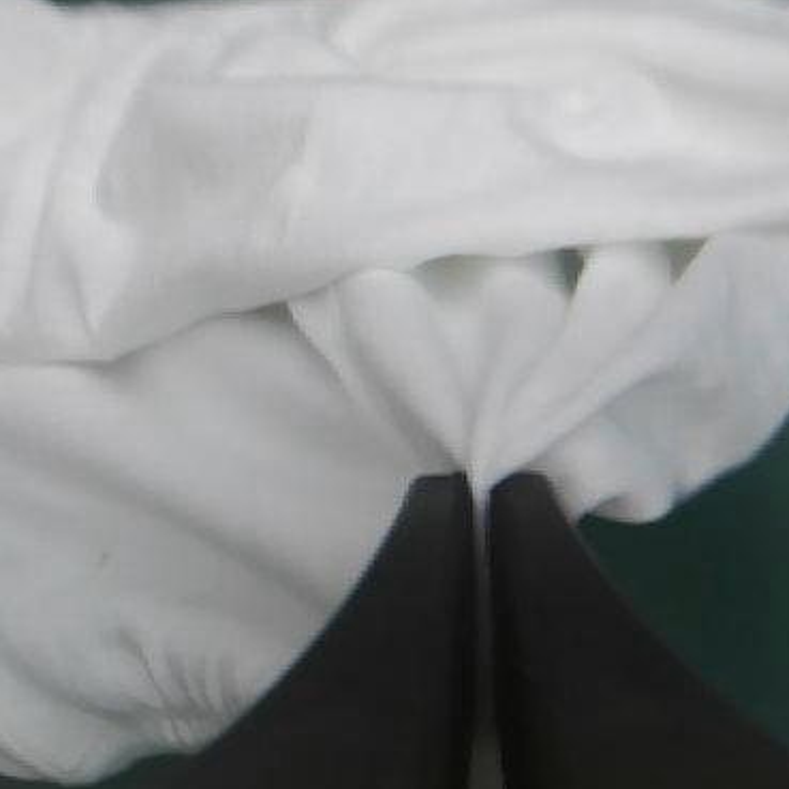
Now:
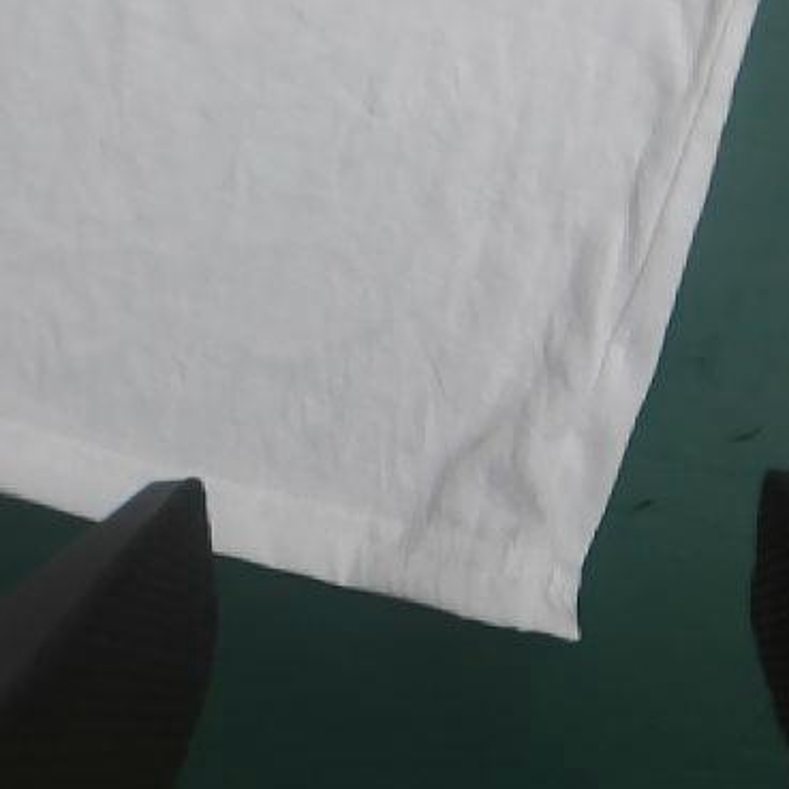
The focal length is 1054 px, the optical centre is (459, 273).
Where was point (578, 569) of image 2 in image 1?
out of view
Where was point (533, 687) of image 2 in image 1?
out of view
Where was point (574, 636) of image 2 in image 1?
out of view
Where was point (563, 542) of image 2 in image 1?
out of view
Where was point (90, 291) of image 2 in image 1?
out of view
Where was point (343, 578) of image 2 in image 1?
out of view
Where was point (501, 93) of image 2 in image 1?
out of view
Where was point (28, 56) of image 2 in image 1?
out of view
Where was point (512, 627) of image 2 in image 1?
out of view
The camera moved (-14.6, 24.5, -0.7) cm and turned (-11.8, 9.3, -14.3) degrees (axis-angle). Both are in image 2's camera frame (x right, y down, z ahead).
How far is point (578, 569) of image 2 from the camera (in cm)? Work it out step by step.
Same point in image 1: out of view, so can't triangulate
Depth ≈ 27.6 cm
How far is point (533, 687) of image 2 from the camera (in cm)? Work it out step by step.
Same point in image 1: out of view, so can't triangulate
Depth ≈ 28.1 cm
